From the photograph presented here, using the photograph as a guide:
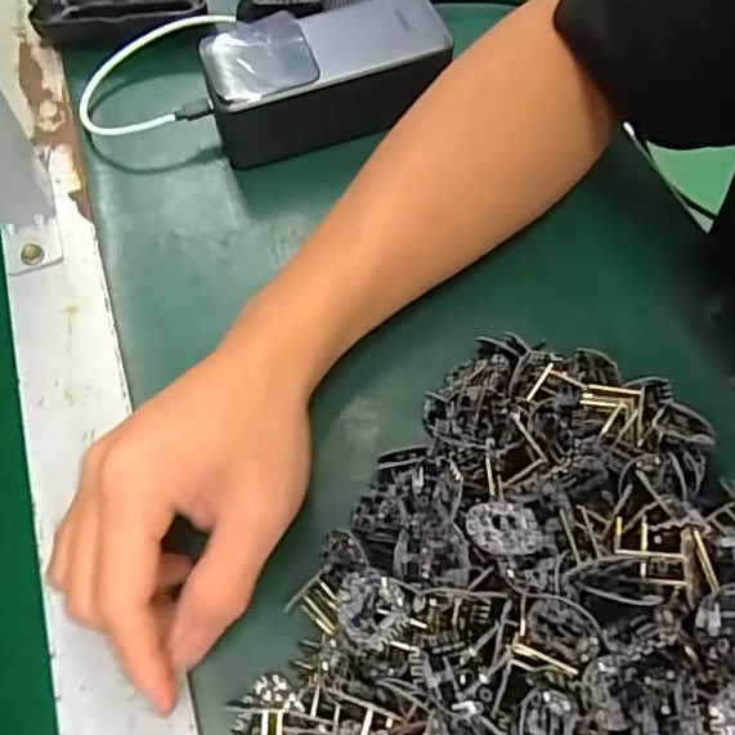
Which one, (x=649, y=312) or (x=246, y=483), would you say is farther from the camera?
(x=649, y=312)

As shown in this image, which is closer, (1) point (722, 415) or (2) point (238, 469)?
(2) point (238, 469)

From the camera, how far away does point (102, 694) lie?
28.7 cm

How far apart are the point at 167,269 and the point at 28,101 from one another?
157mm

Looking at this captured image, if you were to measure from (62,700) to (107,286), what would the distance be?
0.183 m

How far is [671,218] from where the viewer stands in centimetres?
37.6

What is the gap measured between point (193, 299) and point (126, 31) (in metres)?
0.189

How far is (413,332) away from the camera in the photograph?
34.6 cm

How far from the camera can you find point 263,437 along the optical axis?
0.892 ft

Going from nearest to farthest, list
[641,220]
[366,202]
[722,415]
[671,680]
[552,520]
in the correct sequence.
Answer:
[671,680] < [552,520] < [366,202] < [722,415] < [641,220]

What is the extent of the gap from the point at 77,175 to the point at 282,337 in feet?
0.612

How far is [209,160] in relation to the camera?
1.299 ft

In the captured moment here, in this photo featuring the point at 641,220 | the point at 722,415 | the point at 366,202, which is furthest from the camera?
the point at 641,220

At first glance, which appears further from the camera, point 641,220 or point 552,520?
point 641,220

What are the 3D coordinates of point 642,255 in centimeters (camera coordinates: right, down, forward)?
(13.7, -5.8, 37.2)

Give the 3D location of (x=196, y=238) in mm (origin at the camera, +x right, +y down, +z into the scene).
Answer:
(-93, -70, 377)

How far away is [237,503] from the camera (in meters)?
0.257

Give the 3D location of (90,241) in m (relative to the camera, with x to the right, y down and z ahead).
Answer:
(-0.147, -0.067, 0.367)

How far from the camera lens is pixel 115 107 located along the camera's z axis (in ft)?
1.357

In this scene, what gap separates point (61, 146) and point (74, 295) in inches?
4.06

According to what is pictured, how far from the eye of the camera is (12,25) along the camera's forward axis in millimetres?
432

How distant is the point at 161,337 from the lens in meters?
0.350

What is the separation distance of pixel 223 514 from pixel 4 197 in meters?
0.213
